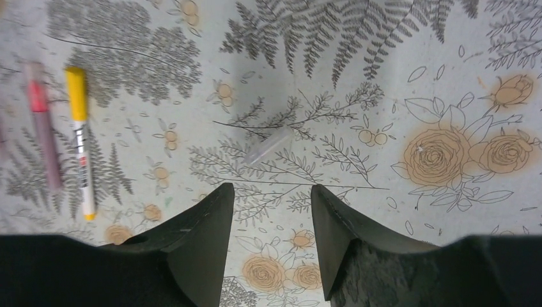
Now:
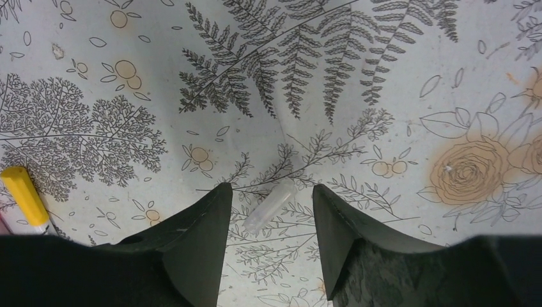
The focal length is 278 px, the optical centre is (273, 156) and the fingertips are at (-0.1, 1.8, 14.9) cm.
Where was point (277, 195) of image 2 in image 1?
[276, 140]
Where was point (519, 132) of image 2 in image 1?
[481, 130]
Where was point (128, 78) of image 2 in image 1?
[188, 15]
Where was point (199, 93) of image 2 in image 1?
[239, 40]
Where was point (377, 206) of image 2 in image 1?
[356, 171]
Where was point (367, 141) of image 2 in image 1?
[359, 109]
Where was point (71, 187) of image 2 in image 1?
[114, 96]
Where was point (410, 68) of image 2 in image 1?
[404, 56]
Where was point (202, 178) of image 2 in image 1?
[221, 111]
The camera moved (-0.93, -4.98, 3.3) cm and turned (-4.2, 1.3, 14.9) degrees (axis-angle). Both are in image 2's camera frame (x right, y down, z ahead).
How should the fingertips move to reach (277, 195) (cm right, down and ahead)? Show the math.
Match in image 1: (276, 140)
Lens distortion: small
Corrected for the turn = (276, 140) rotated by (4.2, -1.3, -14.9) degrees = (263, 120)
Parallax in y = 120 − 195 = -75 px
Pixels from centre = 120 − 156 = -36 px
Depth = (focal length × move down − pixels from centre × move ahead) / parallax = (278 × (-4.98) − (-36) × 3.3) / (-75) = (-1384.44 − (-118.8)) / (-75) = -1265.64 / (-75) = 16.9 cm
Right of the camera = (x − centre x) × depth / focal length = (277 − 273) × 16.9 / 278 = 0.2 cm
Down from the camera = (y − centre y) × depth / focal length = (195 − 156) × 16.9 / 278 = 2.4 cm
Offset = (right, down, depth) − fingertips = (0.2, 2.4, 16.9) − (-0.1, 1.8, 14.9) = (0.3, 0.6, 2.0) cm
Between the fingers? maybe
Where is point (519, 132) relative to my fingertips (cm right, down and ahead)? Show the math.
Match in image 1: (481, 130)
Lens distortion: small
Corrected for the turn = (481, 130) rotated by (4.2, -1.3, -14.9) degrees = (458, 58)
Parallax in y = 58 − 132 = -74 px
Pixels from centre = 58 − 156 = -98 px
Depth = (focal length × move down − pixels from centre × move ahead) / parallax = (278 × (-4.98) − (-98) × 3.3) / (-74) = (-1384.44 − (-323.4)) / (-74) = -1061.04 / (-74) = 14.3 cm
Right of the camera ≈ 12.9 cm
Down from the camera ≈ -1.3 cm
Offset = (right, down, depth) − fingertips = (12.9, -1.3, 14.3) − (-0.1, 1.8, 14.9) = (13.0, -3.1, -0.6) cm
Between the fingers? no
